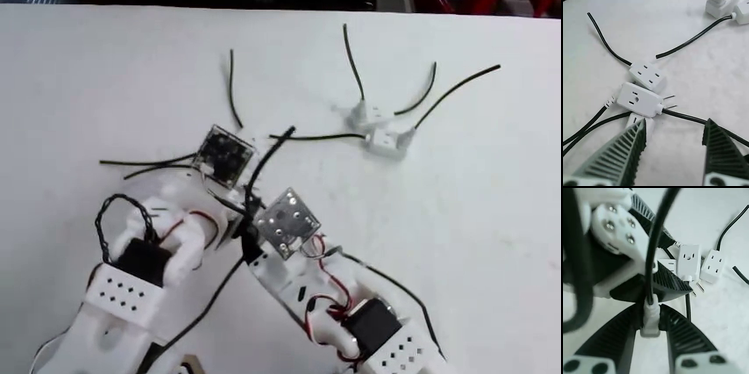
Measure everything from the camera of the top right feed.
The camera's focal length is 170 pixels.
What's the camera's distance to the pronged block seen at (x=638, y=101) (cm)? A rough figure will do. 21 cm
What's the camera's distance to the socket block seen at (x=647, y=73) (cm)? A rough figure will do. 23 cm
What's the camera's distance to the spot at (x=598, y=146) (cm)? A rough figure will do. 22 cm
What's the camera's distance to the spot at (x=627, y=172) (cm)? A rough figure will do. 9 cm
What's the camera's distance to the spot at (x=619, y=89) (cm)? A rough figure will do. 25 cm
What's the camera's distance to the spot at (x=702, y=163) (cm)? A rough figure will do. 20 cm
